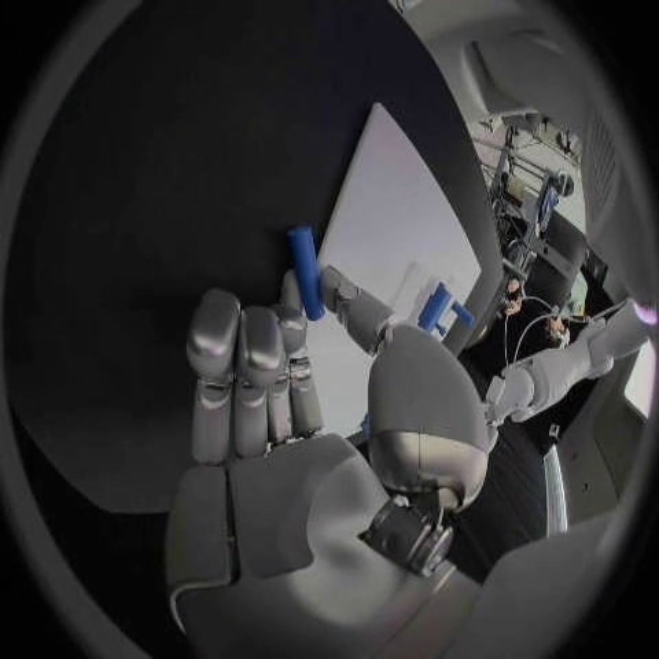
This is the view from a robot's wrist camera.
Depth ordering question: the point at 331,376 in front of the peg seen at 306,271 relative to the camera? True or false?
false
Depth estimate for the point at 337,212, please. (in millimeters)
117
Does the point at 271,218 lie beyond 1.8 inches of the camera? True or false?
true
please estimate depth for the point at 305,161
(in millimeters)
95
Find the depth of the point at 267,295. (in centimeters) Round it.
13
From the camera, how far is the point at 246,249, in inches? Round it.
4
